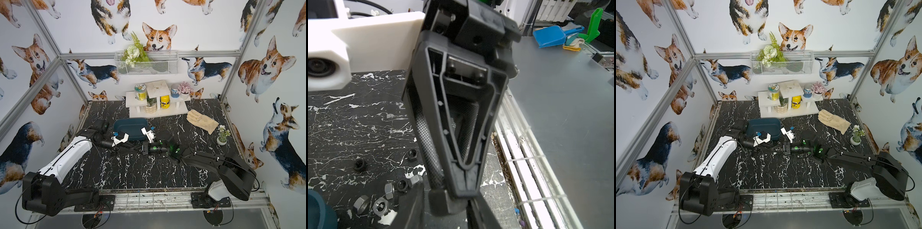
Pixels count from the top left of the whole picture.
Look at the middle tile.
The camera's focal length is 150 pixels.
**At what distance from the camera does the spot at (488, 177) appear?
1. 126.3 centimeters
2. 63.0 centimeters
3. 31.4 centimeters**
3

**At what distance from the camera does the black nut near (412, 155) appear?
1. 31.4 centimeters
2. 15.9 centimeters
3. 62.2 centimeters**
1

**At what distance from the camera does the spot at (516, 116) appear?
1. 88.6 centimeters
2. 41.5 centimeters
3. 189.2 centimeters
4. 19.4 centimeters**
2

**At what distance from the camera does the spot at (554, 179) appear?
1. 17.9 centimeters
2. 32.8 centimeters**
2

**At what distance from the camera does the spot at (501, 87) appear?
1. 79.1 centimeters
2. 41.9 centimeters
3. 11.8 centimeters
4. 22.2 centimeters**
3

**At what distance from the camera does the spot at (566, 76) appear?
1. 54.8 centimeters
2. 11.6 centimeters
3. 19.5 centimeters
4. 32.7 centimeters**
1

